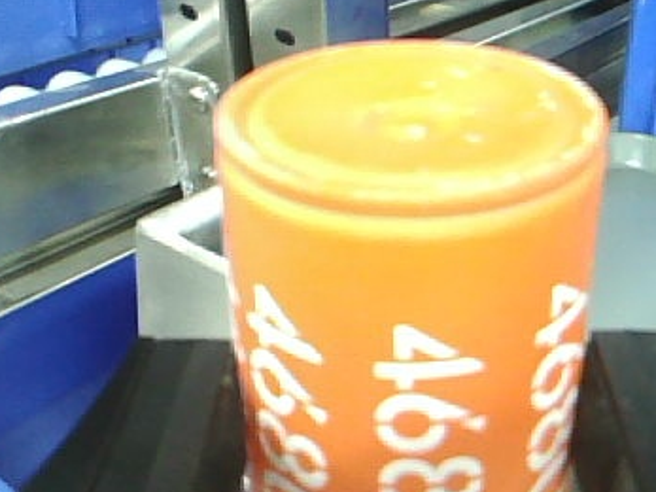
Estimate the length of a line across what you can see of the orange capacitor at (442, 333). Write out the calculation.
Real span ≈ 4.0 cm
Opposite edges: (233, 333), (588, 333)
Span in pixels = 588 − 233 = 355 px
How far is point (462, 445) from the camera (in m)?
0.098
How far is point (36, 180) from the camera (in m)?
0.471
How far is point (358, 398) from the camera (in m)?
0.095
